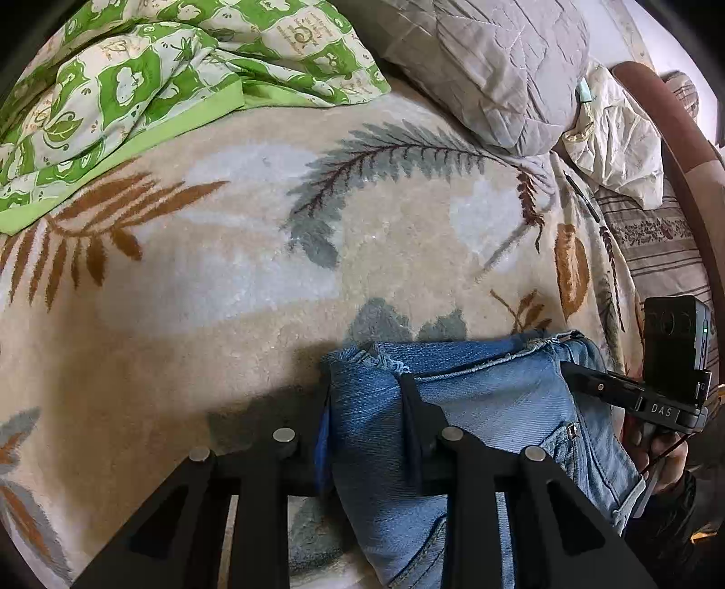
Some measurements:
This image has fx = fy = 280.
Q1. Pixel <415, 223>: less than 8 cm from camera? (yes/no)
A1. No.

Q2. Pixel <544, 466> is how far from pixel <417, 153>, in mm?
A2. 223 mm.

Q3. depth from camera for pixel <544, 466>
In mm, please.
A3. 61 mm.

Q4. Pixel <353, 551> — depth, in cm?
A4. 10.1 cm.

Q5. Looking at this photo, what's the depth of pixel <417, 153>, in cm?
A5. 19.8 cm.

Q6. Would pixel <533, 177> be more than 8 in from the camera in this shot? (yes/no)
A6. Yes.

